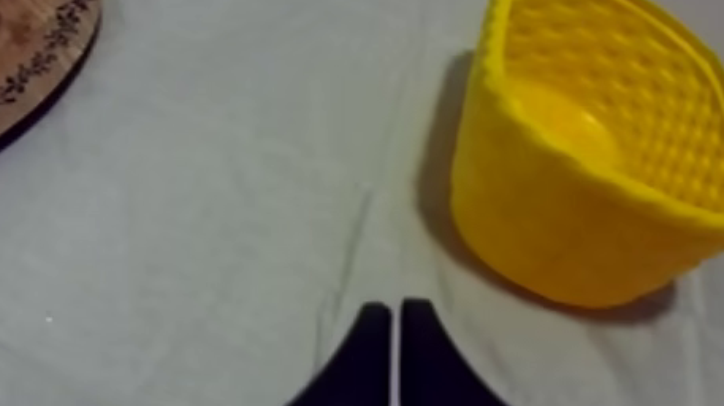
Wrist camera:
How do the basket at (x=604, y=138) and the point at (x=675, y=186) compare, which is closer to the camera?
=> point at (x=675, y=186)
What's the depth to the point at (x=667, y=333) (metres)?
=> 0.342
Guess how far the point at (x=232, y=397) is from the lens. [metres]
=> 0.258
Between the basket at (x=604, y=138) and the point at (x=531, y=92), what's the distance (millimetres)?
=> 67
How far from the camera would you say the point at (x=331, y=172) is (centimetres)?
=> 35.6
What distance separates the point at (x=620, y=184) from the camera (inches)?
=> 9.9
